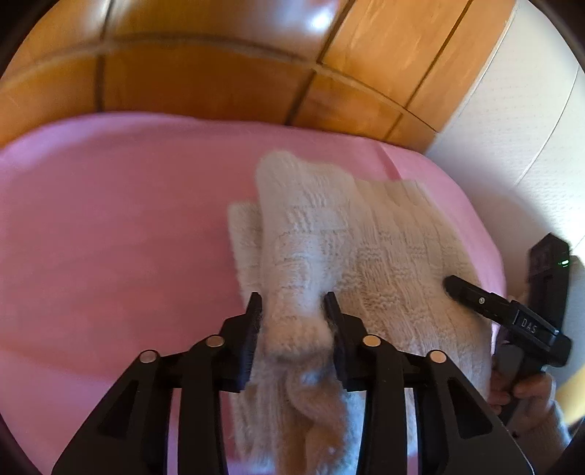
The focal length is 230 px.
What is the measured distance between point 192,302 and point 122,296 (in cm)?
6.1

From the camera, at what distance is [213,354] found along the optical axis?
0.07m

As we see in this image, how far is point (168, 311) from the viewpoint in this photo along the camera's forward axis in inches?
5.85

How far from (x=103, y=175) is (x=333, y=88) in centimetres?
50.3

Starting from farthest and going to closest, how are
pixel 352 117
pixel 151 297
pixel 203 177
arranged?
1. pixel 352 117
2. pixel 203 177
3. pixel 151 297

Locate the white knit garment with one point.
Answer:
(366, 256)

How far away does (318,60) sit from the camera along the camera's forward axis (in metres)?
0.36

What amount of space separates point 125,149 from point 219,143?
0.14 metres

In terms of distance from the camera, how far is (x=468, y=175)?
79.1 cm

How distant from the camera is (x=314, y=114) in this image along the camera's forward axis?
0.49 meters

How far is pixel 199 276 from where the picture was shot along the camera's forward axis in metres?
0.18

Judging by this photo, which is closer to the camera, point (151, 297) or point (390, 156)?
point (151, 297)

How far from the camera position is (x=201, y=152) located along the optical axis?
0.906 ft

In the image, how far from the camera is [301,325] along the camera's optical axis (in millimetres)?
110

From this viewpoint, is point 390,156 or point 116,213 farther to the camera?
point 390,156

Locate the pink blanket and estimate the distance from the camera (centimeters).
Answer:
[110, 238], 15.9 centimeters

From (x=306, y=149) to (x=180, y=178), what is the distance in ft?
0.78

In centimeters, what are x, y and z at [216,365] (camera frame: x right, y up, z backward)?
(-2.6, -4.2, -6.8)

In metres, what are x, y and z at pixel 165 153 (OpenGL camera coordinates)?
(-0.171, 0.124, -0.250)
